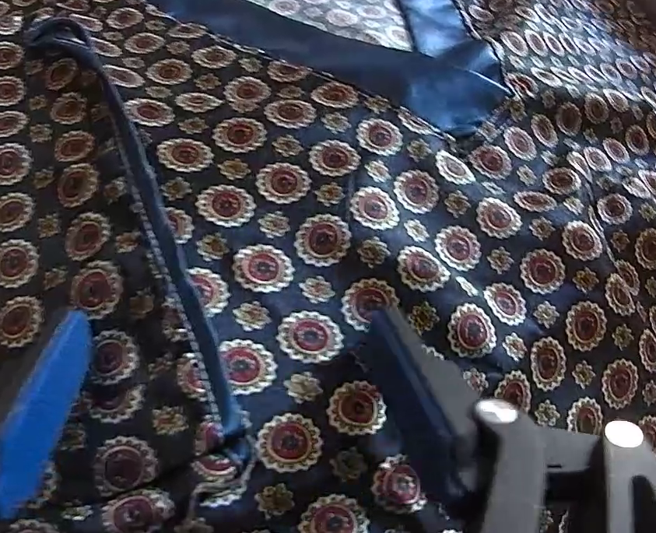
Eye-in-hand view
Q1. Along the viewing direction, how far away is the patterned garment located at (313, 180)? Round it.
A1. 6 inches

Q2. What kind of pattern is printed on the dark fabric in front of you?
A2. It has rows of red round medallions with pale scalloped edges, with small flower-like motifs between them.

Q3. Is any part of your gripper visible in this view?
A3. Yes, it is.

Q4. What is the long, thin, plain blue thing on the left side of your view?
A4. It is a narrow strip of fabric that looks like a tie or strap.

